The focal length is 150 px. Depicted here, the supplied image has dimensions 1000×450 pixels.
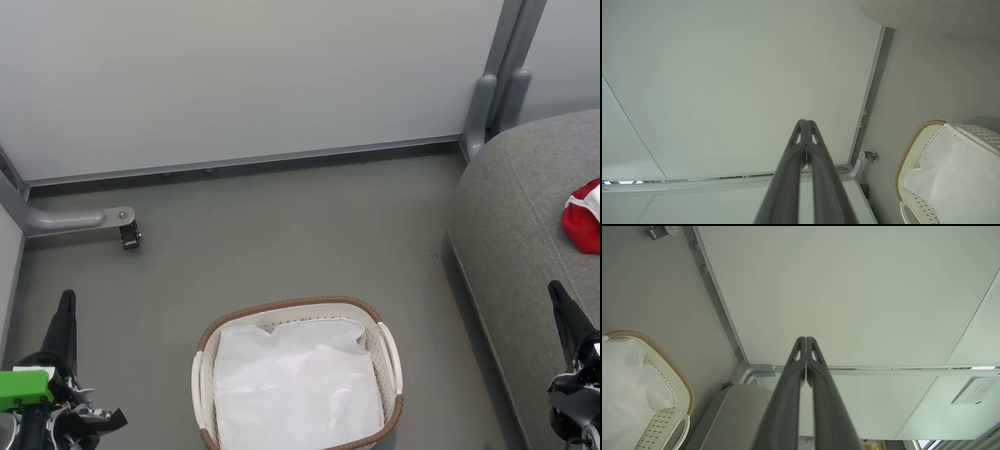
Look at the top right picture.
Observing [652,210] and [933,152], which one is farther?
[652,210]

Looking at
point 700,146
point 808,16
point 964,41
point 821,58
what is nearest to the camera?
point 964,41

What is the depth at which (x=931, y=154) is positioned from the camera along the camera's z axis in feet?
1.332

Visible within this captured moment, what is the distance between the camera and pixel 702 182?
0.821m

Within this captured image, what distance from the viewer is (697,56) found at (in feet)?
1.877

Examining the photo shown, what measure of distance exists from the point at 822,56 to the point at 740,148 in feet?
2.031

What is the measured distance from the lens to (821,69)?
674 mm

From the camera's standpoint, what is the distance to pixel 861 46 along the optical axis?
64.0cm

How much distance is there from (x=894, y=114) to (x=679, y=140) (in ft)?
3.336

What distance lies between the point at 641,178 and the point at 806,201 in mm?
932

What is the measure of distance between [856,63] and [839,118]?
28.7 centimetres

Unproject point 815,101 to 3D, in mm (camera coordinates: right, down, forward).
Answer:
(73, -44, 751)

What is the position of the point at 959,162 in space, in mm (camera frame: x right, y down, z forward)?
(397, 127, 366)

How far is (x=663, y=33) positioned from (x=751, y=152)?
2.066 feet

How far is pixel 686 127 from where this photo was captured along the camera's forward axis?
70.6 cm

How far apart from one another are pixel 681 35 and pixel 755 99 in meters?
0.350

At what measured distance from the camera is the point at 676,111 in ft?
2.172

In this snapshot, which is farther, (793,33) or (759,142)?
(759,142)

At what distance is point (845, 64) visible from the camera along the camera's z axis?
0.672 m

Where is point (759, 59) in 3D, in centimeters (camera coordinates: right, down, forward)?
(-16.8, -21.0, 62.3)

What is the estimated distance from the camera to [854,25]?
0.596 metres

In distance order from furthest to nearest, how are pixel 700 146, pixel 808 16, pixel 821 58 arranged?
1. pixel 700 146
2. pixel 821 58
3. pixel 808 16

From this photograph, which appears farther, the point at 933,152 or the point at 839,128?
the point at 839,128
